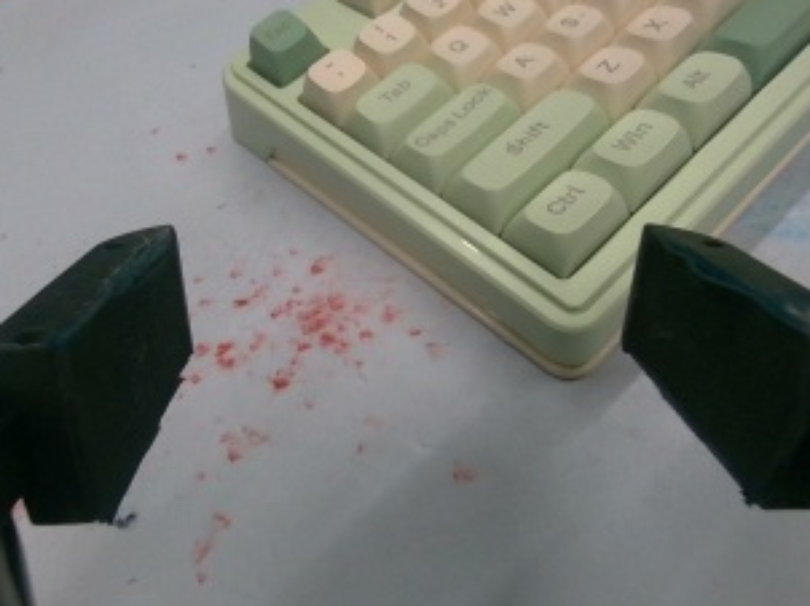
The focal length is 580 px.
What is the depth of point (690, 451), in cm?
11.8
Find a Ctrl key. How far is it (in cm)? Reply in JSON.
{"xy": [572, 215], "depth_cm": 12.2}
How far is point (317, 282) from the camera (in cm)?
16.5
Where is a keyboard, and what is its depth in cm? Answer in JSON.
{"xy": [510, 116], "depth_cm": 14.4}
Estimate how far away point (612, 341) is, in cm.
13.0
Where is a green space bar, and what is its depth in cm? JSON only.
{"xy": [773, 22], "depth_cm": 13.9}
